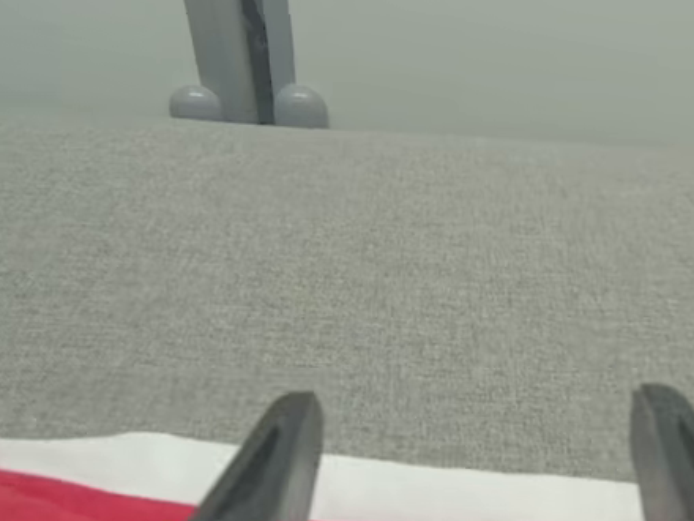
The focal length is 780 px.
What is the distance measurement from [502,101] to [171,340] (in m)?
0.439

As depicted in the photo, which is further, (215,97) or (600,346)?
(215,97)

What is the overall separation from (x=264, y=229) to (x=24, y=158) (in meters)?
0.093

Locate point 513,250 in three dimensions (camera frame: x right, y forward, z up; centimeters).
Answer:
(4.7, 22.1, 0.3)

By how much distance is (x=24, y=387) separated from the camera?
184 millimetres

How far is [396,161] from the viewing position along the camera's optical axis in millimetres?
269

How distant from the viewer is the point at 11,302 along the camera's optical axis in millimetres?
209

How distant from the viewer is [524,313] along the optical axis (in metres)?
0.197

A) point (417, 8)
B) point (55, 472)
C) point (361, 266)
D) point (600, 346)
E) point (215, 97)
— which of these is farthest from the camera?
point (215, 97)

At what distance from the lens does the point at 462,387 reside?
17.7 cm

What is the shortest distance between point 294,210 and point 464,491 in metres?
0.116

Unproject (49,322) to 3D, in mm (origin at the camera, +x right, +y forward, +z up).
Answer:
(-72, 202, -16)

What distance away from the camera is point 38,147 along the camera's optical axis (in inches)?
11.08

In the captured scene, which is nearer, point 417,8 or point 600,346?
point 600,346

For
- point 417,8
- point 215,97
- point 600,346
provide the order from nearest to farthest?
point 600,346, point 417,8, point 215,97

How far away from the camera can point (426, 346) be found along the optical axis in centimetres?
18.8

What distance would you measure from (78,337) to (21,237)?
0.170 feet

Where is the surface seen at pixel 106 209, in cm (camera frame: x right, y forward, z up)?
(-7.0, 24.6, 1.4)

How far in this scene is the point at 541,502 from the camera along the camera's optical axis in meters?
0.149

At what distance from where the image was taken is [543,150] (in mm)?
276

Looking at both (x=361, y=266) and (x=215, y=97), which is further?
(x=215, y=97)

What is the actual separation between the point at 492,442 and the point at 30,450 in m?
0.096

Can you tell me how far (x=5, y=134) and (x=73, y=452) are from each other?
159mm
